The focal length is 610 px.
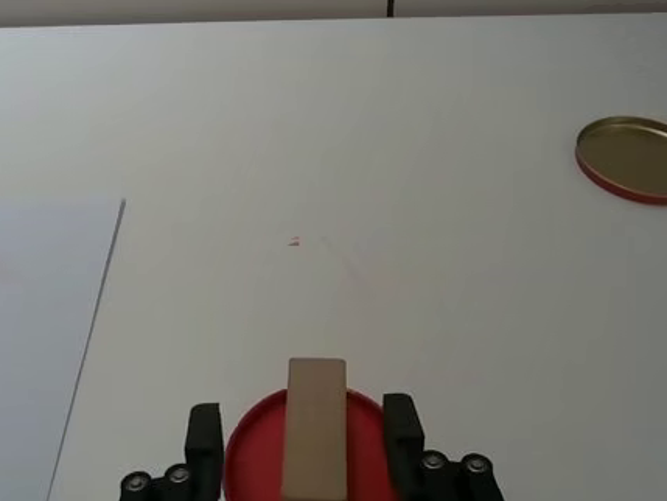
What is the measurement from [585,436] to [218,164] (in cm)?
21.7

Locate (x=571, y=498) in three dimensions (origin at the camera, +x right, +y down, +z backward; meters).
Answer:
(0.083, 0.087, -0.218)

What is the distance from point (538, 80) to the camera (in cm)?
38.7

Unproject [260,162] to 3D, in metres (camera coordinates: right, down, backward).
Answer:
(-0.040, -0.048, -0.331)

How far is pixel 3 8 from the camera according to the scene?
1.375 feet

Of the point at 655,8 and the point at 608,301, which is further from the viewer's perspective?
the point at 655,8

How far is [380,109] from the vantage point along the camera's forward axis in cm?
36.4

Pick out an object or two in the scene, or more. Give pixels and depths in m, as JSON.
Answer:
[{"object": "gold lid", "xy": [644, 157], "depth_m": 0.339}, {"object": "stamp", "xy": [316, 442], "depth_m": 0.167}]

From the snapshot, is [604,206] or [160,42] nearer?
[604,206]

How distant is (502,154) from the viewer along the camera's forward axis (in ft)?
1.12

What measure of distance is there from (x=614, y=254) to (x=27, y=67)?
36.2 centimetres

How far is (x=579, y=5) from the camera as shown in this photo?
1.493 feet

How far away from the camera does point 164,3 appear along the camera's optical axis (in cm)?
42.8

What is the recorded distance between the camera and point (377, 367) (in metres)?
0.25

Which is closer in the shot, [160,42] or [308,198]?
[308,198]

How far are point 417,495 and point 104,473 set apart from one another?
0.415 ft

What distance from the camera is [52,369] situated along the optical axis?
243mm

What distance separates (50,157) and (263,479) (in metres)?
0.23
